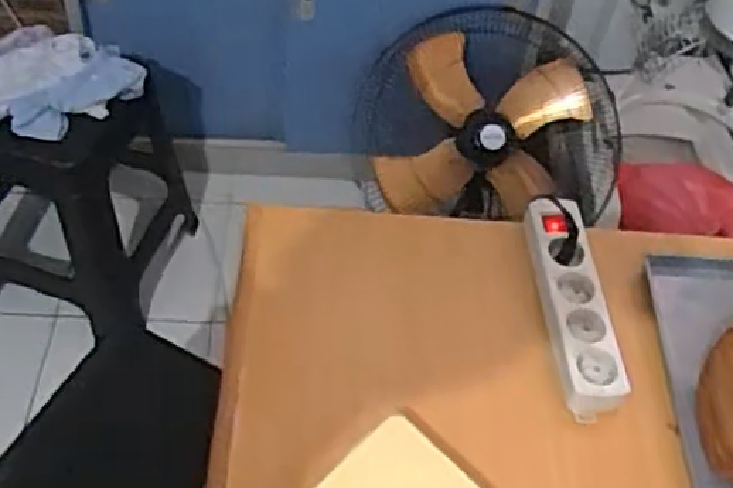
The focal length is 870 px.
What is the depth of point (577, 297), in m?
0.85
